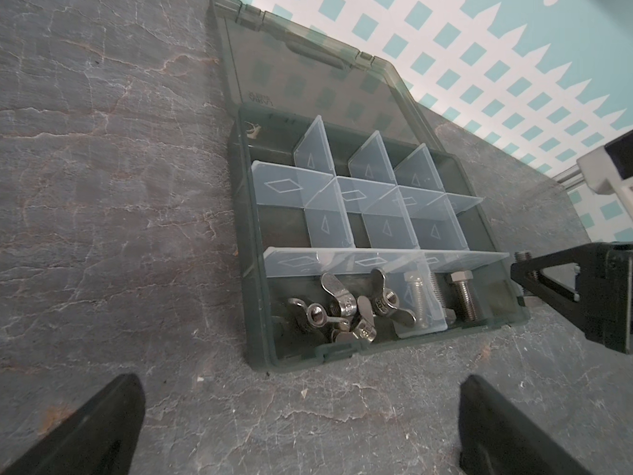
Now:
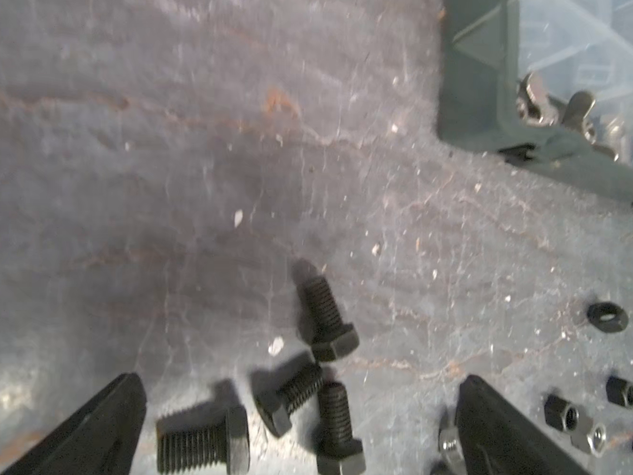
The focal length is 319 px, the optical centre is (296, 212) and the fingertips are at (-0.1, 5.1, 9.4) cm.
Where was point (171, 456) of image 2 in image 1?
out of view
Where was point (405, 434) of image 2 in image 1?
out of view
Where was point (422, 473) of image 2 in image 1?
out of view
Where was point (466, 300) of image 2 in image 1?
out of view
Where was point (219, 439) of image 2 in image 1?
out of view
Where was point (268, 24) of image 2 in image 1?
[46, 344]
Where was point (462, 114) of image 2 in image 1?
[254, 348]
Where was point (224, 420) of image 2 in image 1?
out of view
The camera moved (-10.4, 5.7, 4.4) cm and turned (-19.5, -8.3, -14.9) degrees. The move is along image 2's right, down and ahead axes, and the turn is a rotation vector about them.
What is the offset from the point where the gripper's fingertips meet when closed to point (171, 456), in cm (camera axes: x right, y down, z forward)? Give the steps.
Same point in image 1: out of view, so can't triangulate
Depth: about 12.2 cm
Right of the camera: about -4.8 cm
Down from the camera: about 8.7 cm
From the fingertips = (right, down, depth) - fingertips = (-4.8, 8.7, 12.2) - (-0.1, 5.1, 9.4) = (-4.7, 3.6, 2.8) cm
Is that point where the fingertips would close? no
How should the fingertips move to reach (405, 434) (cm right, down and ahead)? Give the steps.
Same point in image 1: out of view, so can't triangulate
Depth: about 17.9 cm
Right of the camera: about 6.1 cm
Down from the camera: about 11.6 cm
From the fingertips = (right, down, depth) - fingertips = (6.1, 11.6, 17.9) - (-0.1, 5.1, 9.4) = (6.2, 6.5, 8.5) cm
Is that point where the fingertips would close? no
